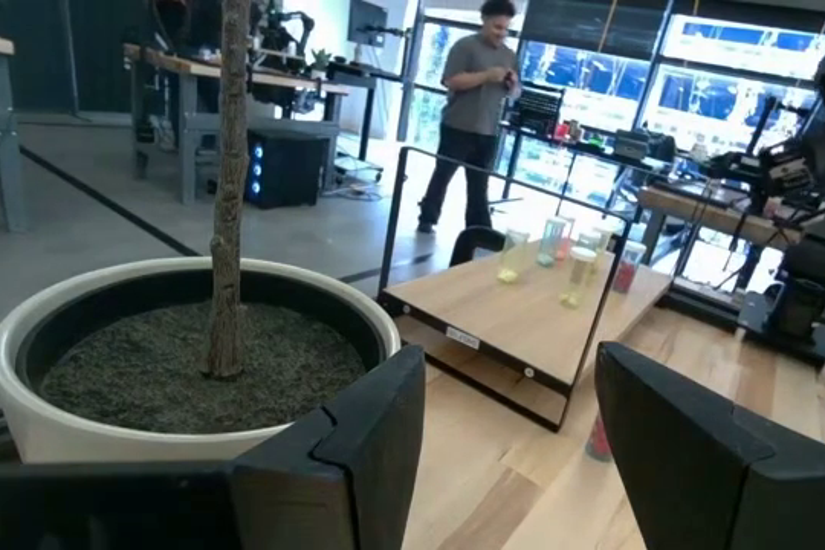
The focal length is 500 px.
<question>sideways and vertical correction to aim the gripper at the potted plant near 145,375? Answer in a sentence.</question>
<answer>I'd say 12.5 cm to the left and 3.7 cm down.</answer>
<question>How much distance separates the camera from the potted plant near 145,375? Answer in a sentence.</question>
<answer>It's 17.6 cm away.</answer>
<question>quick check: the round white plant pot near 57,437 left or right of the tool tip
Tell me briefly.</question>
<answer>Looks like left.</answer>
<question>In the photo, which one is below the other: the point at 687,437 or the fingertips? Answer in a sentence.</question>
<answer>In the photo, the point at 687,437 is below the fingertips.</answer>
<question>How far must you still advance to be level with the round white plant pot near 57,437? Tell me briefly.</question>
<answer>The round white plant pot near 57,437: 1.1 cm.</answer>
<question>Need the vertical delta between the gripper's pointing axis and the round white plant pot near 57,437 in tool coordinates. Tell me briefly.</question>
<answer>Estimate: 2.8 cm down.</answer>
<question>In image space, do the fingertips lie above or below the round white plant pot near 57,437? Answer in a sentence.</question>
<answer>In the photo, the fingertips are above the round white plant pot near 57,437.</answer>
